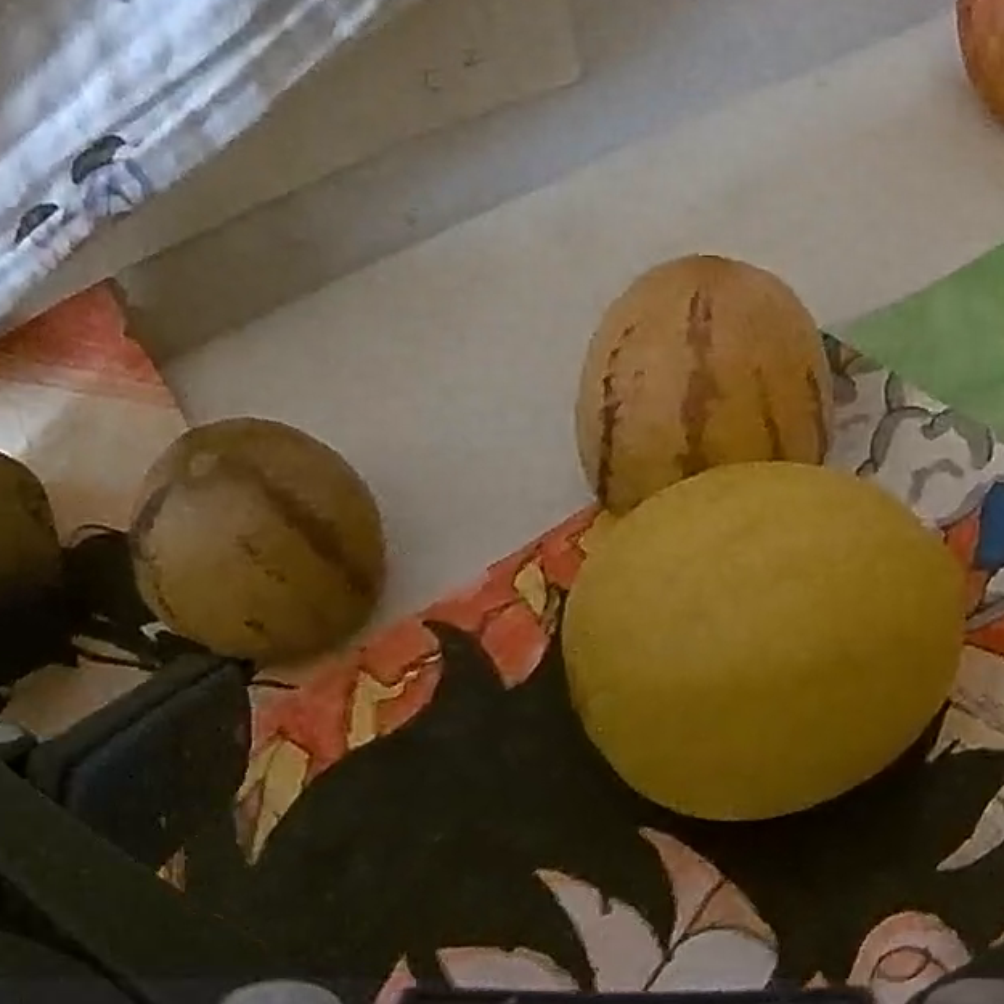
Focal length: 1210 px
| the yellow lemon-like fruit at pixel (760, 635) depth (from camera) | 17 centimeters |
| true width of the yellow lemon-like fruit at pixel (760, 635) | 6 centimeters |
